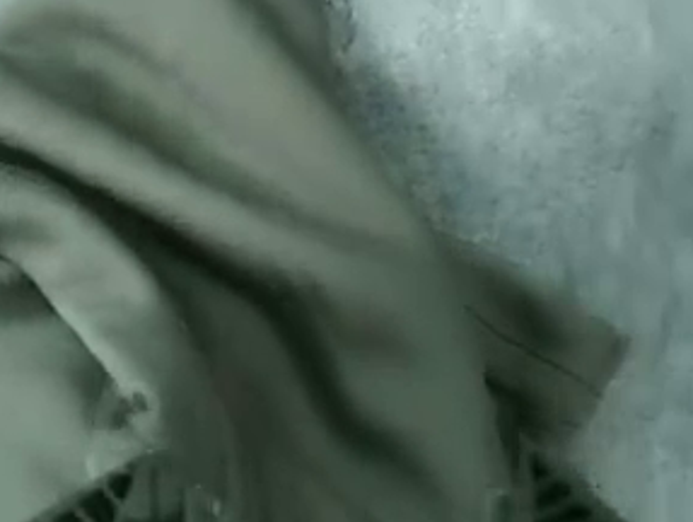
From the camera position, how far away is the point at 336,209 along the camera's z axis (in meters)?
0.172

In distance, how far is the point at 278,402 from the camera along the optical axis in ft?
0.520

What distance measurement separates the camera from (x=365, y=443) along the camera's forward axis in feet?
0.513

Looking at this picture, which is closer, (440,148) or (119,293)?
(119,293)

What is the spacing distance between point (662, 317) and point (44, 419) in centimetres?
11.0

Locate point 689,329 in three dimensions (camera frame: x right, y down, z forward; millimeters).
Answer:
(60, 12, 200)

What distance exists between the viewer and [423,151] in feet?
0.674

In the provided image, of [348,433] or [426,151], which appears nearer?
[348,433]

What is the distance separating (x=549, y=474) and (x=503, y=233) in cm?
8.5

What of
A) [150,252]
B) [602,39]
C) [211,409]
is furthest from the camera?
[602,39]

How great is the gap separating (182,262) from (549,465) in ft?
0.234

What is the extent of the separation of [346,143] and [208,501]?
6.4 cm

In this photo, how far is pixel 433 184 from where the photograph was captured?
205 mm

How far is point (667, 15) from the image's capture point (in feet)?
0.666

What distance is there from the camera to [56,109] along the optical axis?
17.8 centimetres

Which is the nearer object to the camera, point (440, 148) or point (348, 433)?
point (348, 433)

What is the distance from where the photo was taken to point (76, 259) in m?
0.166

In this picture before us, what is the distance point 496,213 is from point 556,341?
0.086 feet

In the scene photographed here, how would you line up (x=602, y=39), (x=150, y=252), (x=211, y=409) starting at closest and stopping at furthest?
1. (x=211, y=409)
2. (x=150, y=252)
3. (x=602, y=39)

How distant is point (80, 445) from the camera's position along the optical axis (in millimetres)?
157

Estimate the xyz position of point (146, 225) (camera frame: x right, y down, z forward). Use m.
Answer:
(-0.032, -0.006, 0.173)

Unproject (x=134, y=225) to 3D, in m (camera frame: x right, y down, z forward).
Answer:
(-0.034, -0.006, 0.173)
